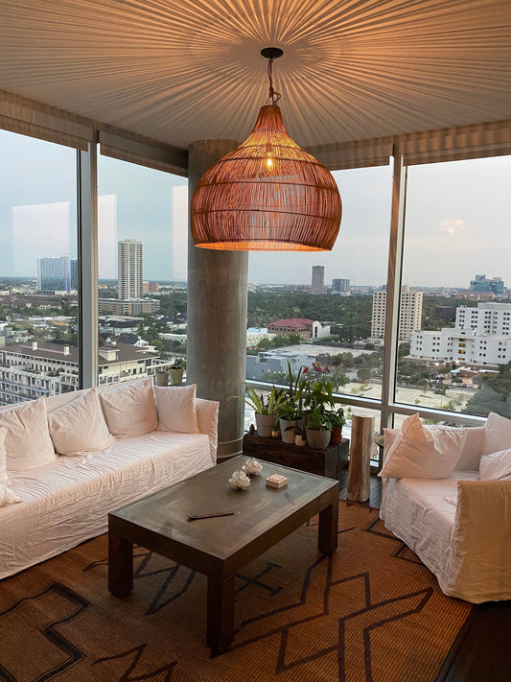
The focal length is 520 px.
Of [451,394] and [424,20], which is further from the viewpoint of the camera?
[451,394]

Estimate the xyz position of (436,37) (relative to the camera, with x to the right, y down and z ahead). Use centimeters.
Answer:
(91, -151, 260)

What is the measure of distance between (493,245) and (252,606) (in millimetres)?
3295

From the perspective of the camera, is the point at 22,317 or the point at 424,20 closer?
the point at 424,20

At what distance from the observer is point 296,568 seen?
3.11m

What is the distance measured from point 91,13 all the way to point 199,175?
2.36 metres

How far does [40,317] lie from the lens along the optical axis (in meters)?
4.12

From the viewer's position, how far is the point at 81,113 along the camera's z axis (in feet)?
13.2

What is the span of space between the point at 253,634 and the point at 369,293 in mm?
3136

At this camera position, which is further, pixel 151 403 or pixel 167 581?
pixel 151 403

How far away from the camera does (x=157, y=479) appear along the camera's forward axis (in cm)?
386

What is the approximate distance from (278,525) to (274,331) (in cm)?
284

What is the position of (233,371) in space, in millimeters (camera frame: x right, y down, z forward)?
(-212, 294, 4996)

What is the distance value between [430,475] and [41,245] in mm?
3355

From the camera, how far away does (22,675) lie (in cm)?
220

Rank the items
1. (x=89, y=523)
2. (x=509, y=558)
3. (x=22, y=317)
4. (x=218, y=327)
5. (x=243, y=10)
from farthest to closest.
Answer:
(x=218, y=327) → (x=22, y=317) → (x=89, y=523) → (x=509, y=558) → (x=243, y=10)

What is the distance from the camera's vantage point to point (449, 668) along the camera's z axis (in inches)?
91.4

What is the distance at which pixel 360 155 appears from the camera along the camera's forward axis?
4.64m

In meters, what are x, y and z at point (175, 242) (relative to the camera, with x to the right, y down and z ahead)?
(-0.79, -0.98, 5.19)

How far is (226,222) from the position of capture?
2639 mm

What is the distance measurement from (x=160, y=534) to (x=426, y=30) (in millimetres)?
2793

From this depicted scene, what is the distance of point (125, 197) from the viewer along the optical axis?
4.66 meters

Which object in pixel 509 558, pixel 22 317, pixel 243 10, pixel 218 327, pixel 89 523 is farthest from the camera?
pixel 218 327
